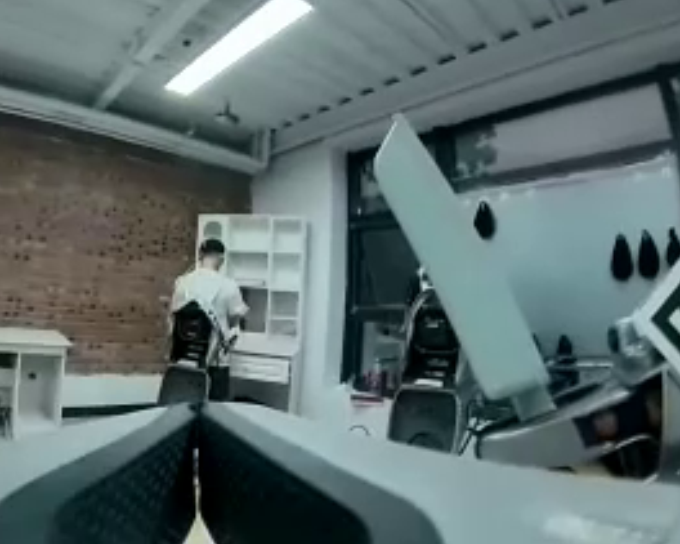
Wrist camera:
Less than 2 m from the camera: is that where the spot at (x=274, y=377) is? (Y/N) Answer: N
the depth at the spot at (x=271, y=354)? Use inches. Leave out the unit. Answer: 124.1
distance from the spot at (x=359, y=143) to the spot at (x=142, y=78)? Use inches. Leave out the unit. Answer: 80.5
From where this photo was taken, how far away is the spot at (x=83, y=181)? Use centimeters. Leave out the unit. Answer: 277.3
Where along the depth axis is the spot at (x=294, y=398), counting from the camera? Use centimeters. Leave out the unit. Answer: 338.0
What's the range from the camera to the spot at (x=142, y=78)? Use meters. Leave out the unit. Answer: 2.634
